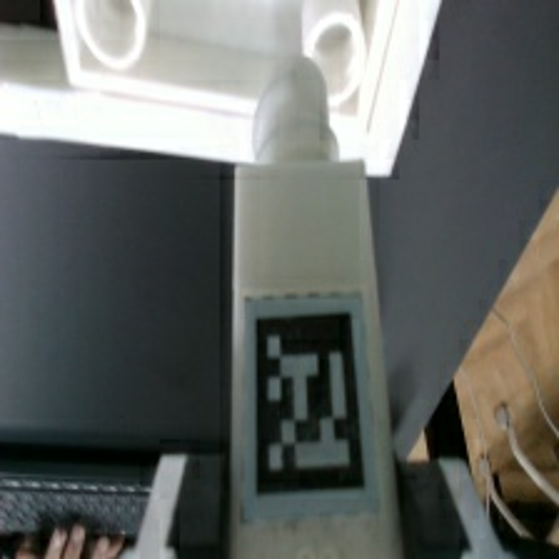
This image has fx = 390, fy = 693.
Looking through the camera, the spot at (445, 228) is about 316 millimeters away.
Between the spot at (208, 48) and the spot at (520, 527), the more distant from the lens is the spot at (520, 527).
Along the camera's viewing axis, the spot at (525, 308) is 1788 millimeters out.
Seen from the camera, the spot at (400, 395) lies at a depth of 439 millimeters.
Of the spot at (123, 490) and the spot at (455, 205), the more remote from the camera is the spot at (123, 490).
